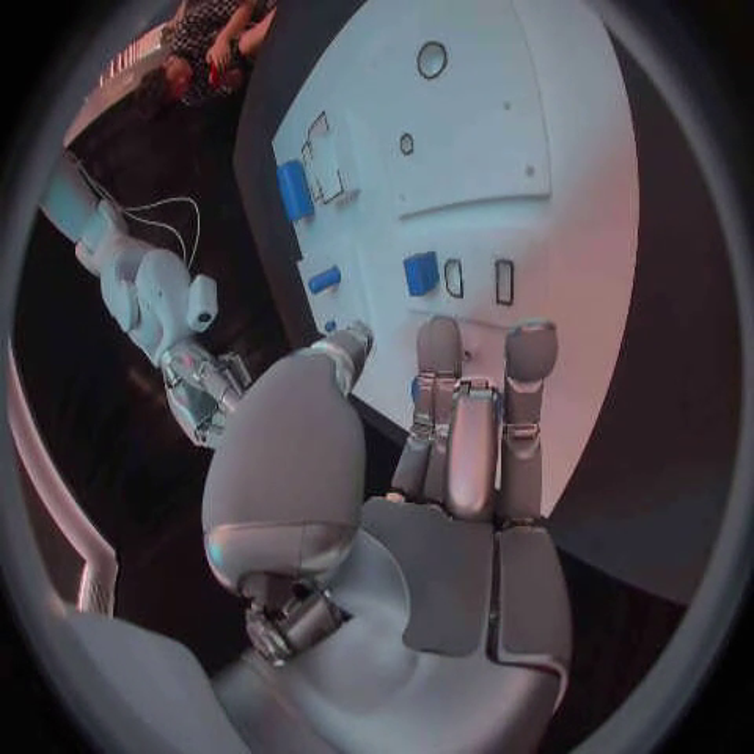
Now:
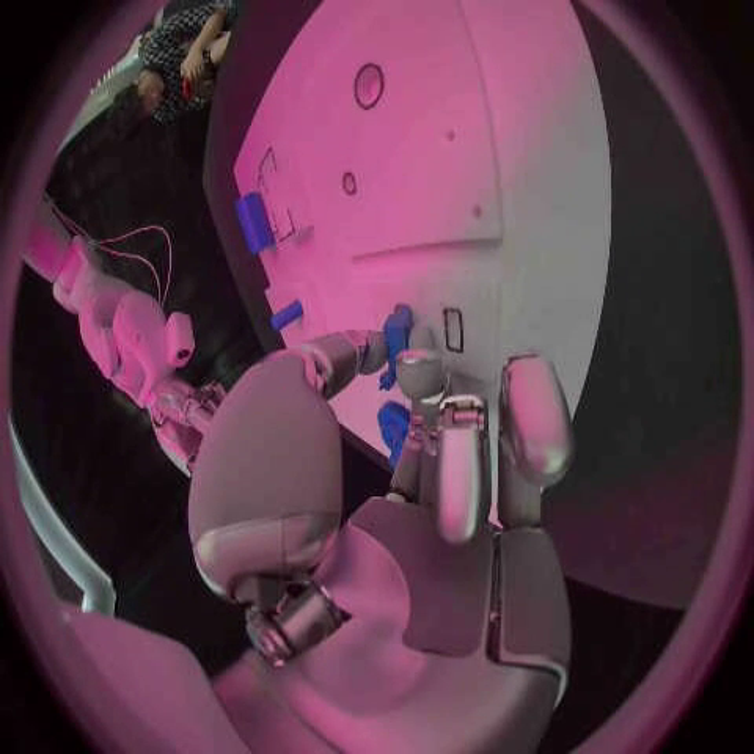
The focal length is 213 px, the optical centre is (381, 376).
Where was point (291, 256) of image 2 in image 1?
[332, 221]
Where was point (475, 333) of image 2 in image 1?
[525, 286]
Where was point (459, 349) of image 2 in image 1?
[509, 302]
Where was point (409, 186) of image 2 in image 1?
[466, 146]
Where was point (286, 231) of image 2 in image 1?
[334, 192]
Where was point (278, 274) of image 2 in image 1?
[317, 240]
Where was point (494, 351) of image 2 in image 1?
[542, 304]
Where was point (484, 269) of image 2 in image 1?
[535, 224]
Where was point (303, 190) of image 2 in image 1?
[353, 154]
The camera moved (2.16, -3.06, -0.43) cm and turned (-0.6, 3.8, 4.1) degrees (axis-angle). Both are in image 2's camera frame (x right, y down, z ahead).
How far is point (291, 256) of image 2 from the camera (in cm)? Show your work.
Same point in image 1: (332, 221)
Lens distortion: too large to triangulate
Estimated depth ~ 21.8 cm
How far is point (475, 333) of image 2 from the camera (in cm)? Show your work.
Same point in image 1: (525, 286)
Lens distortion: too large to triangulate
Estimated depth ~ 11.6 cm
